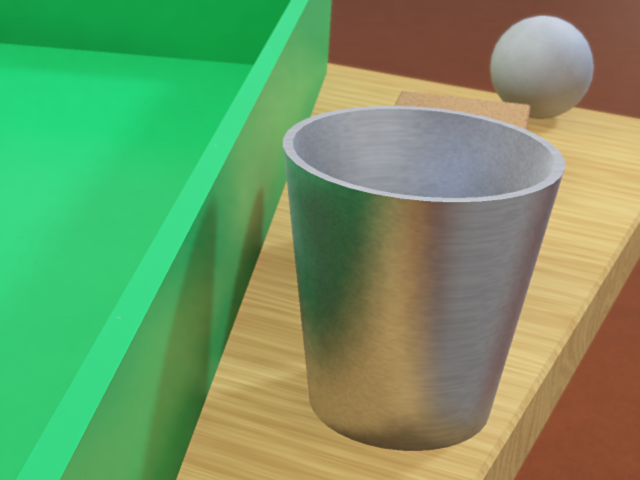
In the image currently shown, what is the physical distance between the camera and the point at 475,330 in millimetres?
379

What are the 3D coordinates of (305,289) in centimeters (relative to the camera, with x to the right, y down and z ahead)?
(-0.4, 1.5, 39.3)

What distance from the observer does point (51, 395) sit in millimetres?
411

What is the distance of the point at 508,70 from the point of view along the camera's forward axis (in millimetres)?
695

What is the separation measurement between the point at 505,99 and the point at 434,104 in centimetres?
6.3

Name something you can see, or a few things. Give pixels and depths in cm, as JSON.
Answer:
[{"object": "cup", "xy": [413, 264], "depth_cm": 36.3}]

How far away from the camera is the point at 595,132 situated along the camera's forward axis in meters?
0.70

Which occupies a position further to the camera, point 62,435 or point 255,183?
point 255,183

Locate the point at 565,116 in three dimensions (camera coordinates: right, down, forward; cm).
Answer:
(14.0, -7.0, 72.8)

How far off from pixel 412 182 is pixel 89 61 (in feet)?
1.25

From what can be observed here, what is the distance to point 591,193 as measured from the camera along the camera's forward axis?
617 mm

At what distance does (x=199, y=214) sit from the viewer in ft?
1.23

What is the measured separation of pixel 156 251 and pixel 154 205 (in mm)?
221

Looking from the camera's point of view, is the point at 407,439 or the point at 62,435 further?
the point at 407,439

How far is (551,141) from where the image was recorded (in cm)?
68.6

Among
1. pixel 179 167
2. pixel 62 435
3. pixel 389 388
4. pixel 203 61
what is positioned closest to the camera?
pixel 62 435

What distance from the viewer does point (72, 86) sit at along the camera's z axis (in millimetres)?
716

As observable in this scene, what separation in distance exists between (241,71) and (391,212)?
1.390 feet
